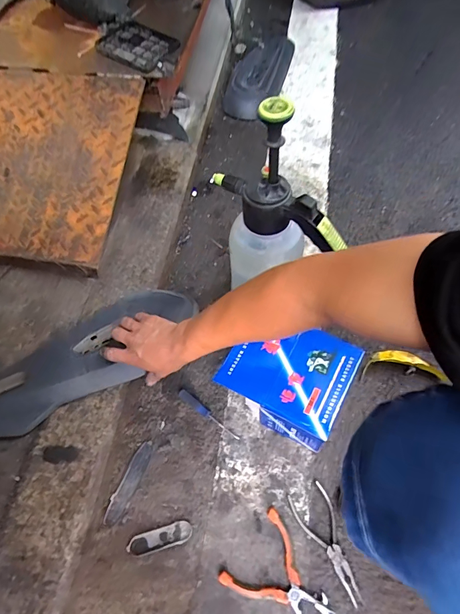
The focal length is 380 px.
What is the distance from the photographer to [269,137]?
0.446 metres

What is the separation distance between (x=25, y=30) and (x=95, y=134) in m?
0.380

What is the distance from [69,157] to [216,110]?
442mm

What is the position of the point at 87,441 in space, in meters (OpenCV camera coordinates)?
(-0.222, 0.209, 0.589)

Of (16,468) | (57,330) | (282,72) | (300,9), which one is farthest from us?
(300,9)

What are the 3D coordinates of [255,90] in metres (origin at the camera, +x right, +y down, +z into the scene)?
(0.070, -0.587, 1.030)

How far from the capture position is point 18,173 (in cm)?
77.2

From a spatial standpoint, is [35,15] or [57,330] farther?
[35,15]

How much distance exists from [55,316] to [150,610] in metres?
0.485

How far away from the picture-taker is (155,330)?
573 millimetres

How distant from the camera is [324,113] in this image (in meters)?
1.001

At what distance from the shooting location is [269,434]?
624mm

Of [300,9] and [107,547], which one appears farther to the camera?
[300,9]

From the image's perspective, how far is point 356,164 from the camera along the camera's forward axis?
0.883 meters

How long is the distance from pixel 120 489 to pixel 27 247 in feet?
1.563

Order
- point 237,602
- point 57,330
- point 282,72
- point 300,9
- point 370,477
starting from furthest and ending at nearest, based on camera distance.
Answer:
point 300,9, point 282,72, point 57,330, point 237,602, point 370,477

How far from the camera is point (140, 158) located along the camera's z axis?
886mm

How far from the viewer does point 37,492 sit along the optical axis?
0.556 m

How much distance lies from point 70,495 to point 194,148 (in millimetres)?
757

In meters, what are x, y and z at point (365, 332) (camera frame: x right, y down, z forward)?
(0.110, 0.020, 0.309)

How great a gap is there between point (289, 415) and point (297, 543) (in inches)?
7.17

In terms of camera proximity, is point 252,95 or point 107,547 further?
point 252,95

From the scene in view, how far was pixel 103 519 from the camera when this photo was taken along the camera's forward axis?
571 millimetres
